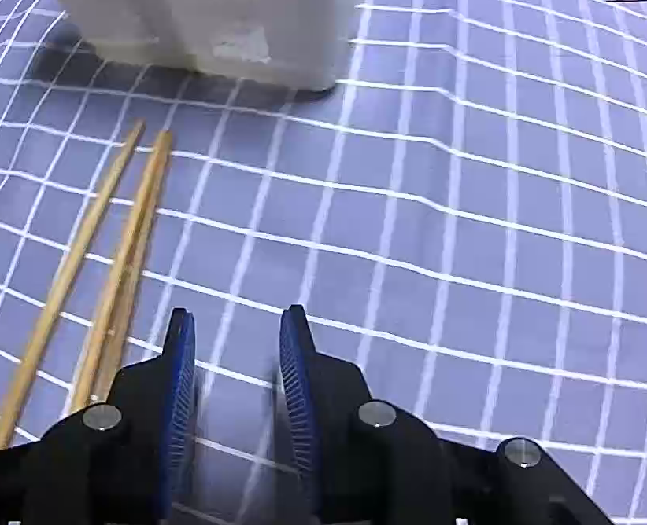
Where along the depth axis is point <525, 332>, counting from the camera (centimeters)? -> 17.4
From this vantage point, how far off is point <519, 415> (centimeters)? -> 16.5
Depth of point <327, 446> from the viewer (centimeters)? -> 8.1
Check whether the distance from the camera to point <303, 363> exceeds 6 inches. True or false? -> False.
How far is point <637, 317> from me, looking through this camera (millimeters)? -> 173
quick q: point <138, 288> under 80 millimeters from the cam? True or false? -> False.
